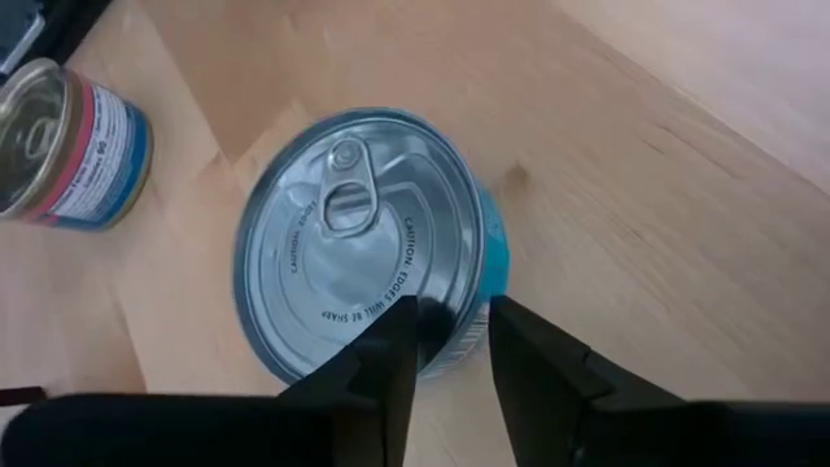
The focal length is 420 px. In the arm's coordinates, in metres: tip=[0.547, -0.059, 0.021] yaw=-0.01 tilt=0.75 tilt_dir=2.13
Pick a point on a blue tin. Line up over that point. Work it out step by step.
Blue tin: pixel (370, 247)
Going straight down, the gripper lands at: (457, 310)
Error right in the image ≈ -0.022 m
Error up in the image ≈ 0.018 m
Image right, in the arm's axes = (cos(yaw), sin(yaw)) = (cos(-0.01), sin(-0.01)) = (1.000, -0.010)
Image up, in the arm's axes = (-sin(yaw), cos(yaw)) = (0.010, 1.000)
Move = error right · image right + error up · image up = -0.022 · (1.000, -0.010) + 0.018 · (0.010, 1.000) = (-0.022, 0.018) m
Target = tip + move = (0.547, -0.059) + (-0.022, 0.018) = (0.525, -0.041) m
Distance to move = √((-0.022)² + 0.018²) = 0.028 m
Lined up before the move (within 0.02 m)? 0.028 ≥ 0.02, so no
